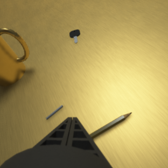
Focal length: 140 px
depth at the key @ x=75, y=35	35.2 cm
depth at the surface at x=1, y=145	22.6 cm
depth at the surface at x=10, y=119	25.3 cm
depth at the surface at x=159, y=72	23.6 cm
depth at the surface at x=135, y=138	18.6 cm
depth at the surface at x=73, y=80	27.1 cm
